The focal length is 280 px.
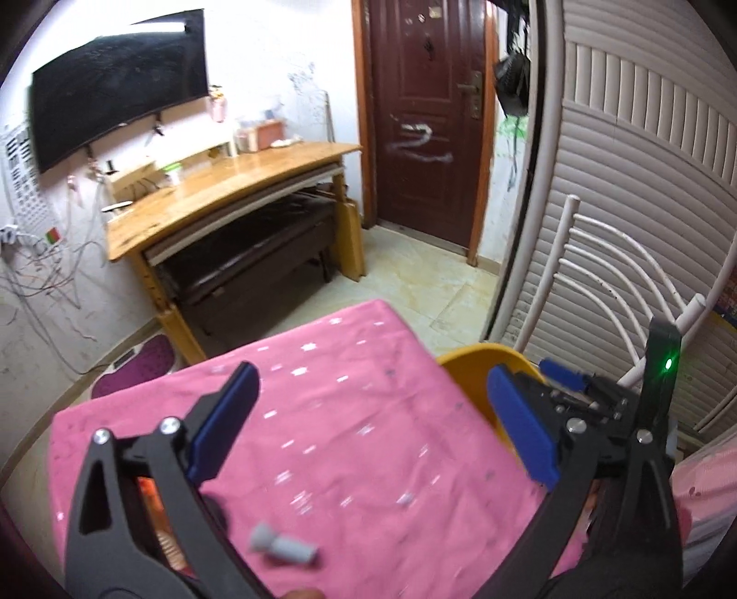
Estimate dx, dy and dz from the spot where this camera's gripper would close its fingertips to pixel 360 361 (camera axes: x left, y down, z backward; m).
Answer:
(0.013, 0.042, -0.173)

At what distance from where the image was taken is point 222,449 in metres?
0.073

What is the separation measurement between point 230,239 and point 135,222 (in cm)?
44.1

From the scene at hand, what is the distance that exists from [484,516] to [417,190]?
1816 mm

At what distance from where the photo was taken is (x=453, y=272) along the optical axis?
167.4 cm

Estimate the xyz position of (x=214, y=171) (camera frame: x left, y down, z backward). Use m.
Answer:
(0.755, -0.568, -1.116)

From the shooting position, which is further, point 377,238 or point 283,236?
point 377,238

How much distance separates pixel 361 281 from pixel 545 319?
102.2cm

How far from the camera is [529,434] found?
2.81 inches

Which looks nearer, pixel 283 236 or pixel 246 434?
pixel 246 434

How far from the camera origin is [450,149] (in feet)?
4.750

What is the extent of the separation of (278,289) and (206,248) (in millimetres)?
571

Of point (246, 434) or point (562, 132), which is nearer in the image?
point (246, 434)

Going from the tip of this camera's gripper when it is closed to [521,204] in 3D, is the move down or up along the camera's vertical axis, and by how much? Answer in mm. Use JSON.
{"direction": "up", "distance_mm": 294}

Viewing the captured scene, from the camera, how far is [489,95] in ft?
3.533

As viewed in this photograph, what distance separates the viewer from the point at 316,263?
172.9cm

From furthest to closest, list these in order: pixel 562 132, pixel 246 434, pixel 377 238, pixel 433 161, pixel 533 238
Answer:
1. pixel 377 238
2. pixel 433 161
3. pixel 533 238
4. pixel 562 132
5. pixel 246 434

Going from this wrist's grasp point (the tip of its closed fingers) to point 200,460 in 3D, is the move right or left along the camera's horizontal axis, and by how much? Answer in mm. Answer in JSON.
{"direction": "left", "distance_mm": 48}

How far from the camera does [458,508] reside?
176mm

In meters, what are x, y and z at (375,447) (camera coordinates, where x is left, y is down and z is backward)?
(-0.002, 0.141, -0.228)

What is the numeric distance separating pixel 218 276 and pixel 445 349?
999 mm

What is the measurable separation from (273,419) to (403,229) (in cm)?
187.4

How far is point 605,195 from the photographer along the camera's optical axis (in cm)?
55.6

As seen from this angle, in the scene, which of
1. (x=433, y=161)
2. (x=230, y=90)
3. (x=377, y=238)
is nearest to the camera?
(x=230, y=90)

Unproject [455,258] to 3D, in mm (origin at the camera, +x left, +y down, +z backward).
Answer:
(-533, -208, -1776)

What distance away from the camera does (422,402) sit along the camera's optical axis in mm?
262

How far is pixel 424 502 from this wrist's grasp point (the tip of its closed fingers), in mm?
157
